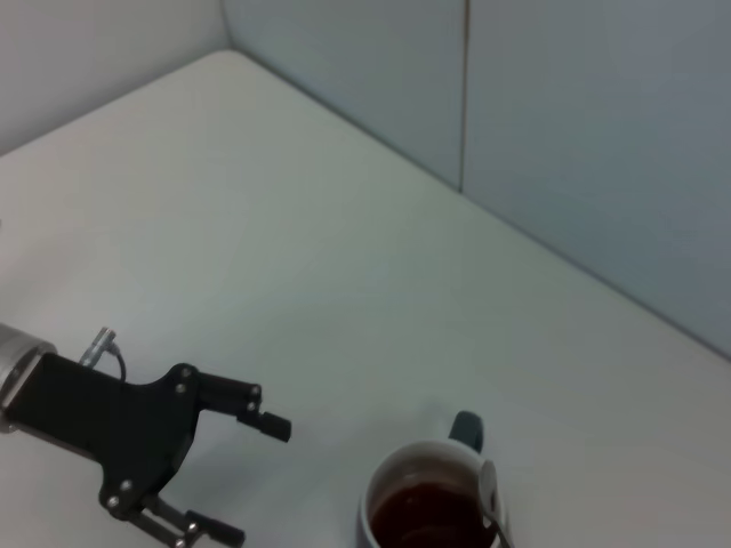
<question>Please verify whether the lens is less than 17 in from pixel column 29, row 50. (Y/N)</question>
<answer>N</answer>
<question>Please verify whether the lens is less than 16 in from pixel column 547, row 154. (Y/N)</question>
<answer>N</answer>
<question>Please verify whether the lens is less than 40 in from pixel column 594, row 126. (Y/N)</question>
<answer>Y</answer>
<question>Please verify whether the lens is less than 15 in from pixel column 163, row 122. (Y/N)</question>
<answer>N</answer>
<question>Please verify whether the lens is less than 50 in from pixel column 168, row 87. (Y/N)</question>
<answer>Y</answer>
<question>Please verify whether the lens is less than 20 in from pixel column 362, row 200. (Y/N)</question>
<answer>N</answer>
